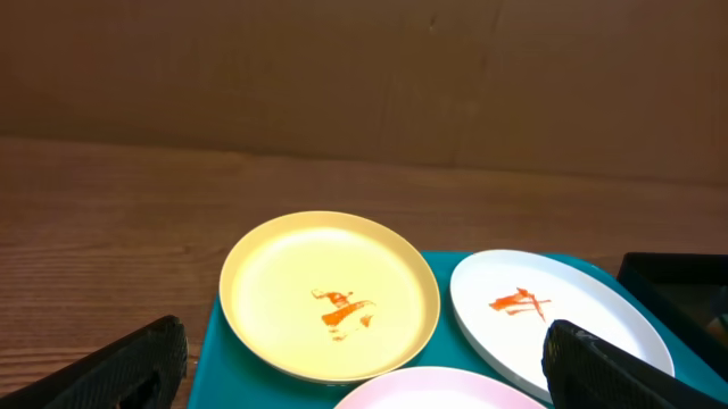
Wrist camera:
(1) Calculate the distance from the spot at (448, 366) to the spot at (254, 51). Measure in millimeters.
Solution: The distance is about 469 millimeters.
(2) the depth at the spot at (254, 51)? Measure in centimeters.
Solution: About 51.8 centimeters from the camera.
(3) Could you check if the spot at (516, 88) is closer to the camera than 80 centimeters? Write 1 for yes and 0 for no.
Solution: 1
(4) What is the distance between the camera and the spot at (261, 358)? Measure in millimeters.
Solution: About 244 millimeters.
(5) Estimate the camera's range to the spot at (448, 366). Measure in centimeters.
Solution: I'd estimate 28.7 centimeters.
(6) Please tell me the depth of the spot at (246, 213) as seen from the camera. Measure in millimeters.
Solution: I'd say 441 millimeters.
